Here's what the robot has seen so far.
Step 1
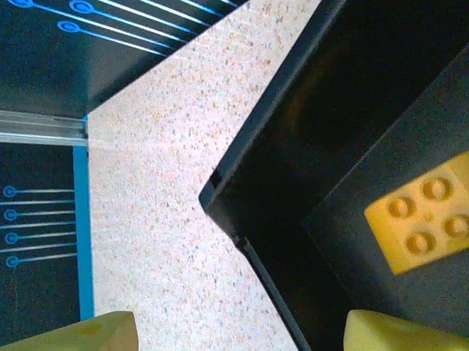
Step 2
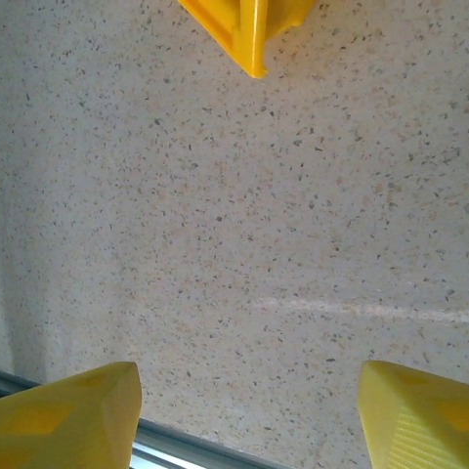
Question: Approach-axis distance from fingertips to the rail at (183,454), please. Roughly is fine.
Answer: 15 cm

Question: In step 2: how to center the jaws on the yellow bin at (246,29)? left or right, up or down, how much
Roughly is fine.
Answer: left: 0 cm; up: 8 cm

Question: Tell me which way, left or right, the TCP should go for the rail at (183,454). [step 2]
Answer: left

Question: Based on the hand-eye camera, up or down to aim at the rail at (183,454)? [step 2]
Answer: down

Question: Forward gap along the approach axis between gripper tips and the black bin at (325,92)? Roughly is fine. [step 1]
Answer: 7 cm

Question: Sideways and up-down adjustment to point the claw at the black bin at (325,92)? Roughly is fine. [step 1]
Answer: right: 3 cm; up: 5 cm

